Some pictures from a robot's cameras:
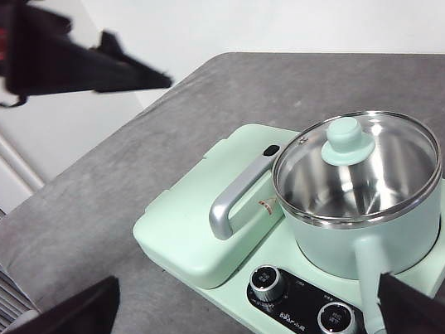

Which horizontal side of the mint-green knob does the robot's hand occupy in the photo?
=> left
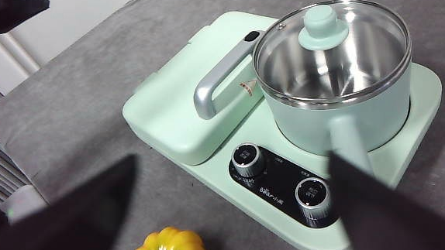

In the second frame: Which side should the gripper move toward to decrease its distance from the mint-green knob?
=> right
